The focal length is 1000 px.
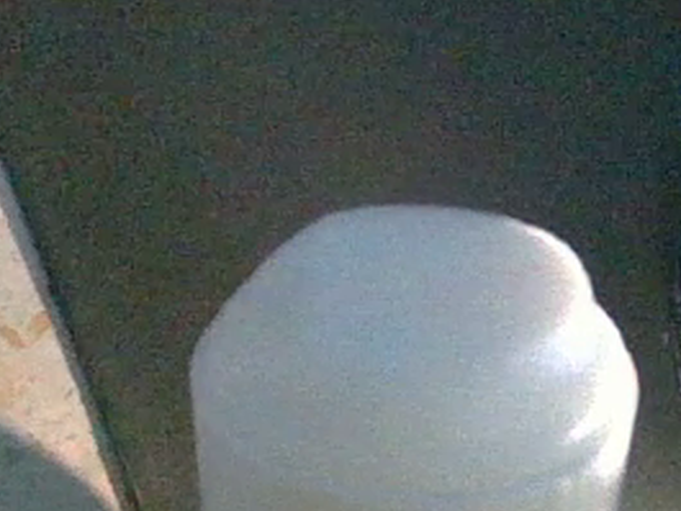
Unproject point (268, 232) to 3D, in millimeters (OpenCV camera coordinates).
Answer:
(-7, -2, 92)

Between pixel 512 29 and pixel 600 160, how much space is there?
0.76 inches

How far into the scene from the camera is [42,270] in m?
0.08

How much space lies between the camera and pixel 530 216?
0.359ft

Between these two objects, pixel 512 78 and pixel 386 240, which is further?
pixel 512 78

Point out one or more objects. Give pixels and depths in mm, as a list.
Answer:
- white cap (412, 430): 45 mm

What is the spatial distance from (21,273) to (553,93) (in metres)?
0.06

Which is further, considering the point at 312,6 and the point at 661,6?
the point at 661,6

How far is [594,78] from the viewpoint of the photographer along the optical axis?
0.11 meters

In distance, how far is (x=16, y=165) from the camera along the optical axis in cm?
8.0

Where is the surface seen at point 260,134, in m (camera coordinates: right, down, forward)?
(-0.007, -0.011, 0.091)

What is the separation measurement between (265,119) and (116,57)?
1.5 centimetres

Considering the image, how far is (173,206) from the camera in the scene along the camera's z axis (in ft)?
0.29

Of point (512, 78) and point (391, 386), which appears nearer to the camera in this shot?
point (391, 386)

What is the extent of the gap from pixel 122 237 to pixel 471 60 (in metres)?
0.04

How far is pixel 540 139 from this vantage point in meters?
0.11

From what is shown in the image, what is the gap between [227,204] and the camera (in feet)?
0.29

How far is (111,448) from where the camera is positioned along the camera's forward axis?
0.282 ft
